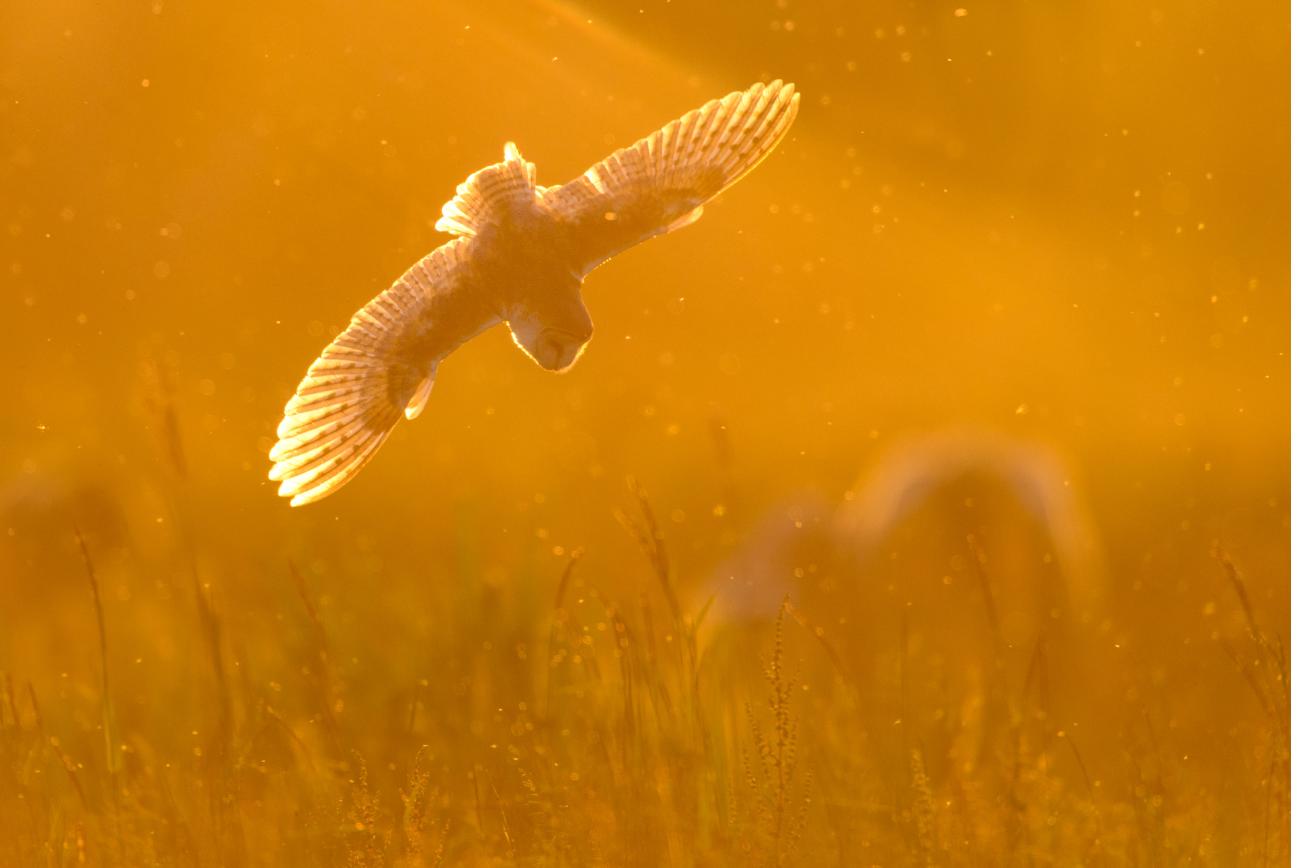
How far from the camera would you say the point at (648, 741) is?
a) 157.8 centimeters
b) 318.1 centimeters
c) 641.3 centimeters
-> a
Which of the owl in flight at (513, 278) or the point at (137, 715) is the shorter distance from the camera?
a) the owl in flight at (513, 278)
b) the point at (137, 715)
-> a
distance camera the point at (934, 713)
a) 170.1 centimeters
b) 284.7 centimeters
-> a
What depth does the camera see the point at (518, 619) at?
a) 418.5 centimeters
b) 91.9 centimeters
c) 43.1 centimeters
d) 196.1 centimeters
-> d
